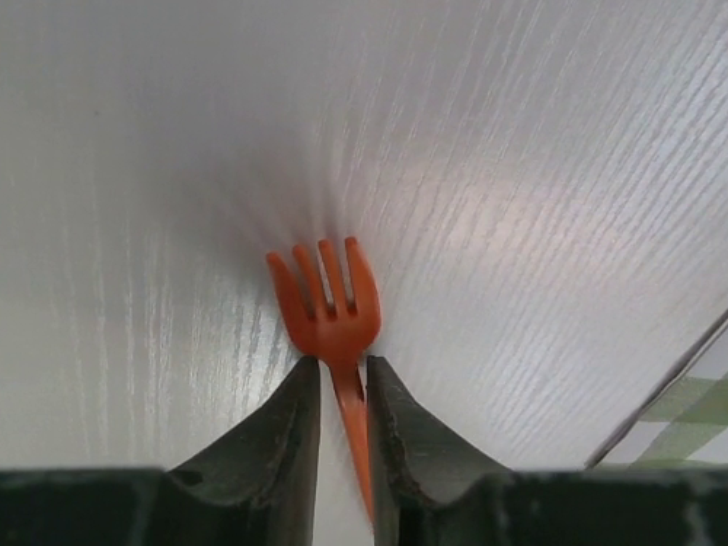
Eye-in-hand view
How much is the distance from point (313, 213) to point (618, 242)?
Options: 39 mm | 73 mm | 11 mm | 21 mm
73 mm
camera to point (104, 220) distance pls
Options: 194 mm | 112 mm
112 mm
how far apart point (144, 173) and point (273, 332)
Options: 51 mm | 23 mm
51 mm
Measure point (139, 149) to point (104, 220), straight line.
18 mm
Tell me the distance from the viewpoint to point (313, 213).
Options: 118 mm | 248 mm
118 mm
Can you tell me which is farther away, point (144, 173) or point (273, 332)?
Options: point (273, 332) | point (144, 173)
point (273, 332)
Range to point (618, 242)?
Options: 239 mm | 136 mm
136 mm
